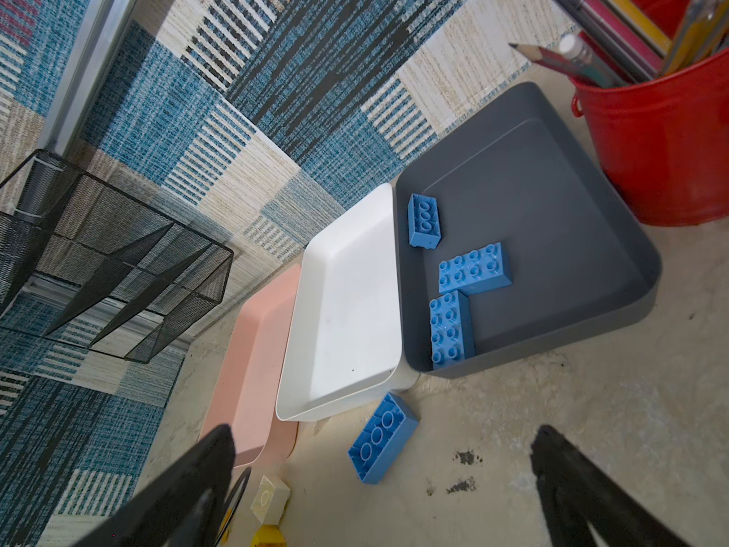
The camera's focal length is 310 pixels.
Query: In the camera's view, shifting the gripper which way, left or right, would widen the sideways gap to the blue lego located at x=475, y=272?
1. left
2. right
Result: 1
Query: With the gripper at the image centre, which of its sides is less likely to bump the blue lego located at x=475, y=272, left or right?
1. right
2. left
Result: 2
